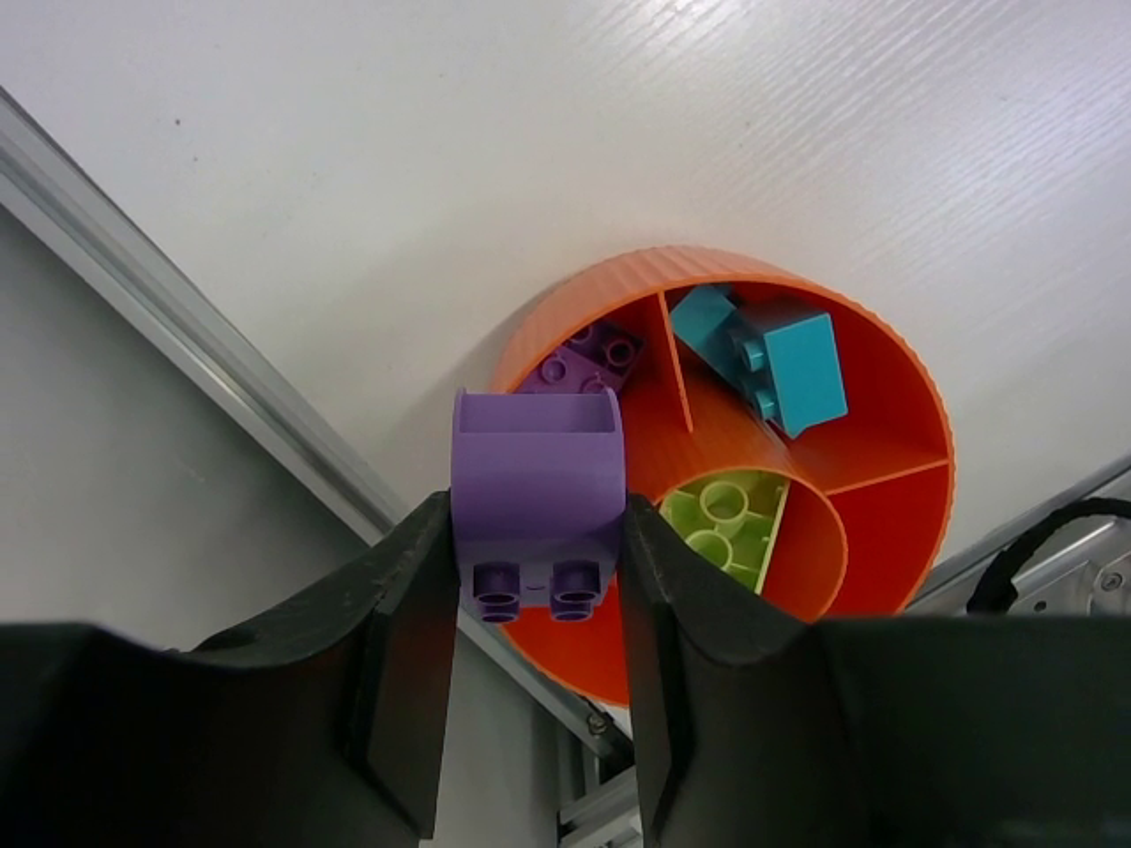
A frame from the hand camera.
Jaw opening for the purple lego @ (536,458)?
Answer: 1.3 inches.
The partitioned orange bowl and the purple lego @ (536,458): which is further from the camera?
[a] the partitioned orange bowl [b] the purple lego
Answer: [a] the partitioned orange bowl
Work out how far the purple lego @ (536,458) is from the partitioned orange bowl @ (870,472).
[a] 9.0 inches [b] 4.7 inches
Answer: [b] 4.7 inches
How long is the purple lego @ (536,458), as best you can tell?
[a] 1.1 inches [b] 0.7 inches [c] 1.8 inches
Answer: [c] 1.8 inches
